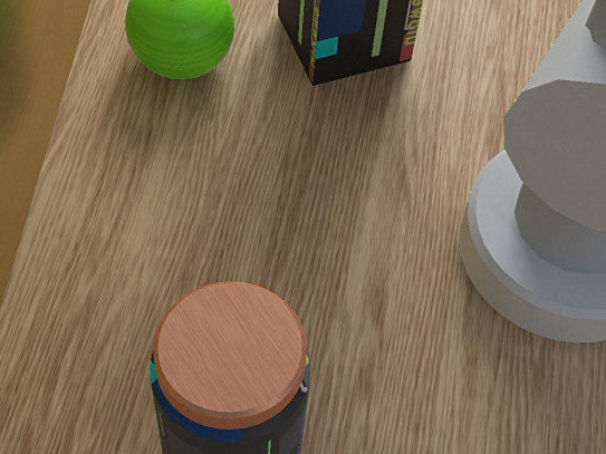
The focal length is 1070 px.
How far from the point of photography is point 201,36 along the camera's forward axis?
645 mm

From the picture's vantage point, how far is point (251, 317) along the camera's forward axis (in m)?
0.450

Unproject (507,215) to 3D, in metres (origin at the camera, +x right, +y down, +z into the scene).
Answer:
(0.115, -0.006, 0.600)

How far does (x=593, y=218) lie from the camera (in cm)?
51.3

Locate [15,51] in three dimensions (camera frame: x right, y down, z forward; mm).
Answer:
(-151, -92, 568)

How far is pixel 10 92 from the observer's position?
56.8 centimetres

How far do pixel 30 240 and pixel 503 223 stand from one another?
0.884 feet

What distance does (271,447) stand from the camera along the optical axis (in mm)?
460

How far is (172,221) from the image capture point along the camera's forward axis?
62.9 cm

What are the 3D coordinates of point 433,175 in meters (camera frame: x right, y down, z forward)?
(0.080, -0.032, 0.656)

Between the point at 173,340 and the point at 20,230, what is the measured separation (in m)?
0.209

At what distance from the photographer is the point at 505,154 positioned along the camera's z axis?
24.56 inches

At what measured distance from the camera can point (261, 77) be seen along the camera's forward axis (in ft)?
2.272

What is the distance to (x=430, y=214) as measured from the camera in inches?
25.21
